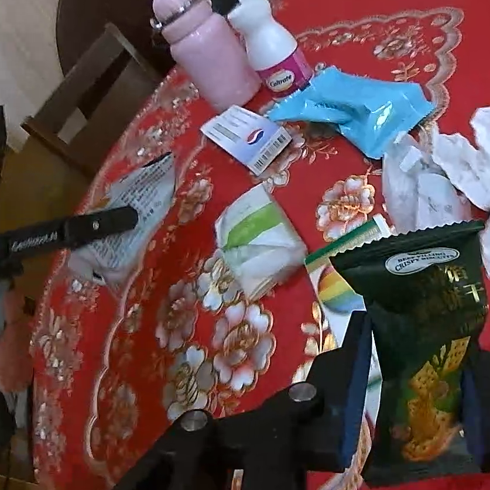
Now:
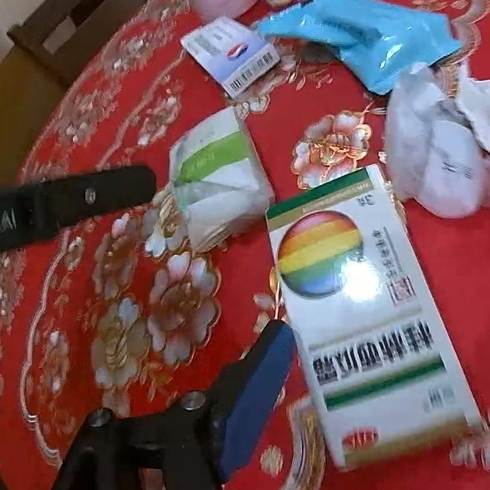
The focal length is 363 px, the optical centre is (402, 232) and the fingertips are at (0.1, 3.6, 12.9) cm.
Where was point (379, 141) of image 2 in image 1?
[380, 196]
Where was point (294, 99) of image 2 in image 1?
[309, 172]
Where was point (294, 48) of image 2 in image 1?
[301, 128]
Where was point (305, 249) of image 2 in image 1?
[338, 281]
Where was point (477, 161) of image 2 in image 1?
[454, 199]
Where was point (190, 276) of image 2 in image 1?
[247, 320]
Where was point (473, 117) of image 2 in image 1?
[447, 166]
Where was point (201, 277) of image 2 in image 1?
[256, 319]
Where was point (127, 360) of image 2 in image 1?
[197, 395]
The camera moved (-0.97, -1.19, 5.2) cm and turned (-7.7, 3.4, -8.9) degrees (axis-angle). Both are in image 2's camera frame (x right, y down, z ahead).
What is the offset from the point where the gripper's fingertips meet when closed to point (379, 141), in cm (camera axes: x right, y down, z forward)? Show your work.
Same point in image 1: (380, 196)
Lens distortion: too large to triangulate
Depth by eye ~ 18.8 cm
Right of the camera = (x - centre x) * depth / focal length = (379 - 402) * 18.8 / 363 = -1.2 cm
Down from the camera = (y - centre y) * depth / focal length = (141 - 232) * 18.8 / 363 = -4.7 cm
From the fingertips = (right, down, depth) - fingertips = (-1.2, -4.7, 18.8) - (0.1, 3.6, 12.9) = (-1.3, -8.3, 5.9) cm
Between the fingers? no
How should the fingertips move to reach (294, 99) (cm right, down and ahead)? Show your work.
Same point in image 1: (309, 172)
Lens distortion: too large to triangulate
Depth by eye ~ 21.3 cm
Right of the camera ~ -6.9 cm
Down from the camera ~ -8.5 cm
From the fingertips = (right, down, depth) - fingertips = (-6.9, -8.5, 21.3) - (0.1, 3.6, 12.9) = (-7.0, -12.1, 8.4) cm
Between the fingers? no
